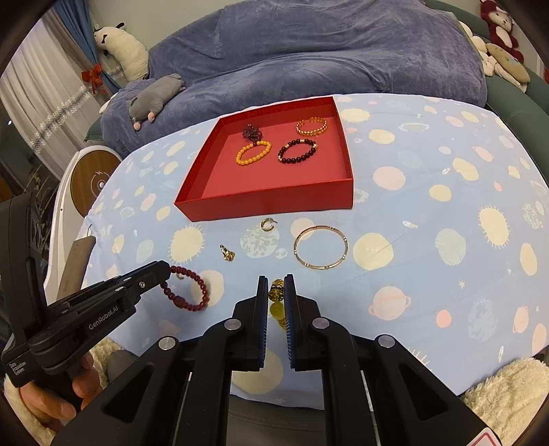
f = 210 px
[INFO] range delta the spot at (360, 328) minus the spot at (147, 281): 26 millimetres.
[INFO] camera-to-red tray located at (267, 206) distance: 263 millimetres.
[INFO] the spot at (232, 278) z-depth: 246 millimetres.
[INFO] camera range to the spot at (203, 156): 348 millimetres.
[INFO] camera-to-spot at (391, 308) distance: 176 millimetres.
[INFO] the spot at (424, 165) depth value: 253 millimetres.
